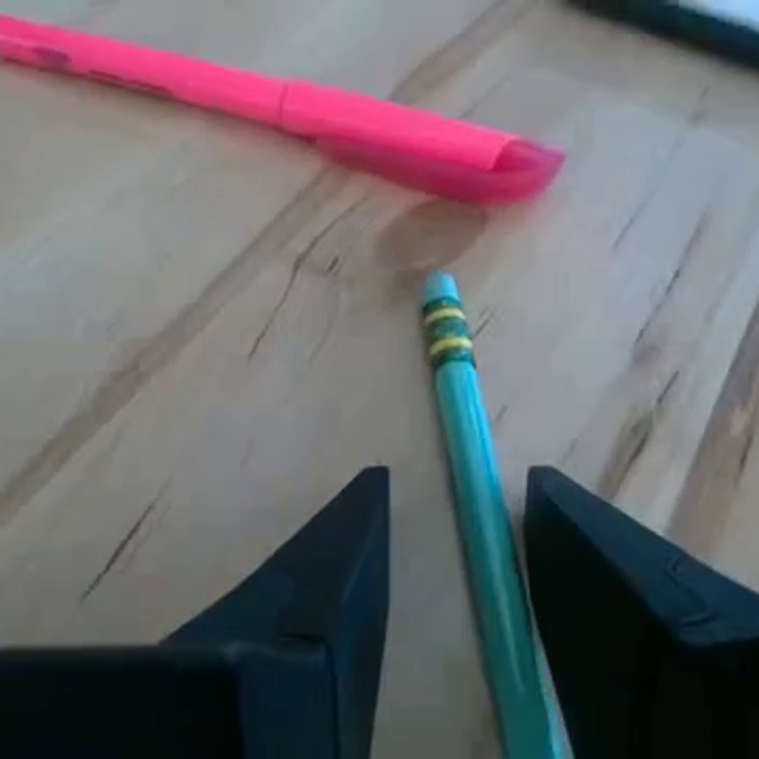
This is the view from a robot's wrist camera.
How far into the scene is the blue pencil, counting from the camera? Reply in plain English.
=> The range from the camera to the blue pencil is 4.0 inches.
